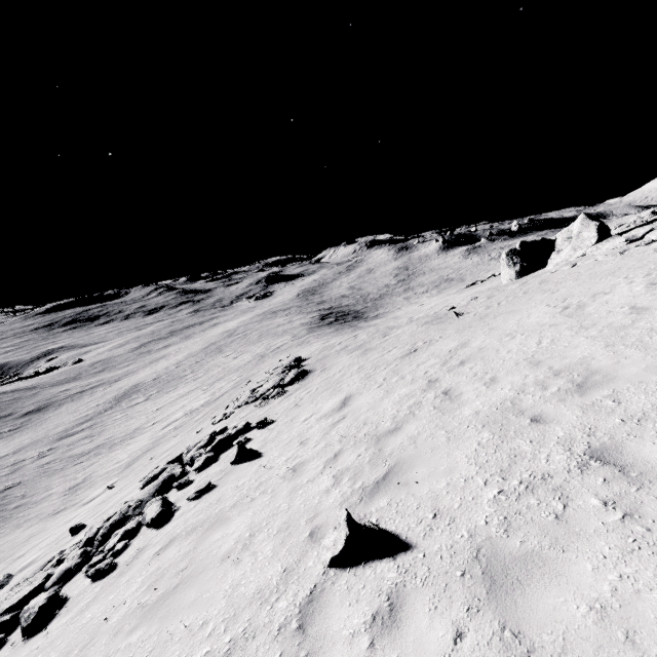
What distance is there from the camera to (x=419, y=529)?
4410mm

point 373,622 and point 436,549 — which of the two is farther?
point 436,549

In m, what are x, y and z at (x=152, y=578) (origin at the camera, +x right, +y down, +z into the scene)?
(-3.41, 4.85, 6.37)

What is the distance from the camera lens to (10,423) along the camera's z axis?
43344 mm

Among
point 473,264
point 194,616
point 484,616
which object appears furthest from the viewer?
point 473,264

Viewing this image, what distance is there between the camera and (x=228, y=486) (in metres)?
9.03

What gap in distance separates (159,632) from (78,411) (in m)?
45.9

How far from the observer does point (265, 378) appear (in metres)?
22.0

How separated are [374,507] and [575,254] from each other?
74.3 feet

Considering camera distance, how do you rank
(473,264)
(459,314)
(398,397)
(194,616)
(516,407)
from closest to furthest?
(194,616), (516,407), (398,397), (459,314), (473,264)

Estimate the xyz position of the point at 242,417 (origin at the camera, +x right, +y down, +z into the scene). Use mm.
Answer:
(-4285, 4439, 16422)

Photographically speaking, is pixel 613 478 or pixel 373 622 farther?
pixel 613 478

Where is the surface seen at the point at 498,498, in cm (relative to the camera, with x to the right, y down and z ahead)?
(222, 222, 430)

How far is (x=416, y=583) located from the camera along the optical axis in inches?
145

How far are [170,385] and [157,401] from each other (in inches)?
190

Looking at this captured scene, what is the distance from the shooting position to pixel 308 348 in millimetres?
29578

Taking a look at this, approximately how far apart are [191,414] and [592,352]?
1037 inches

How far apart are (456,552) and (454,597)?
0.54 meters

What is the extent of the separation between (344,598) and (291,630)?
71cm

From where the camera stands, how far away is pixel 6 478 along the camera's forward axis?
23.9 m

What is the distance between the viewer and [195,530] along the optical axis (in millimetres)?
7449

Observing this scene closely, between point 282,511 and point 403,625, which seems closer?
point 403,625

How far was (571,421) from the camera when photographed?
206 inches
